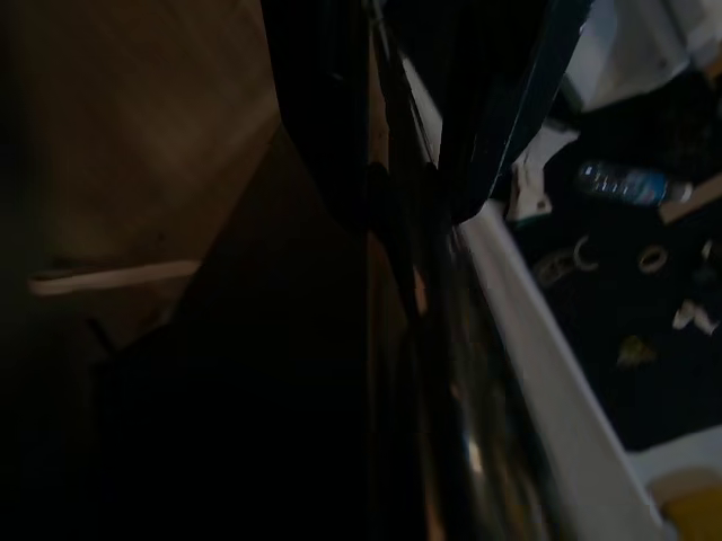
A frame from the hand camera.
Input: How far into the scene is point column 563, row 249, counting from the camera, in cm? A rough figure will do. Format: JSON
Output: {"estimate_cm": 89}
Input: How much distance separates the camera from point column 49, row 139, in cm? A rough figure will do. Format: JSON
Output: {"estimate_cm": 82}
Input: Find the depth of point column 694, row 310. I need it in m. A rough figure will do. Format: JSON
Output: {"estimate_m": 0.95}
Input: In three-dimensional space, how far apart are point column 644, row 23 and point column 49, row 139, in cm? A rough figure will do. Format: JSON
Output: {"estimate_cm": 95}
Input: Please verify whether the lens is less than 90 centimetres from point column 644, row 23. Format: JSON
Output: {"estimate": true}
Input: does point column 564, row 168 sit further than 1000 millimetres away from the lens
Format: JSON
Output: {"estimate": false}
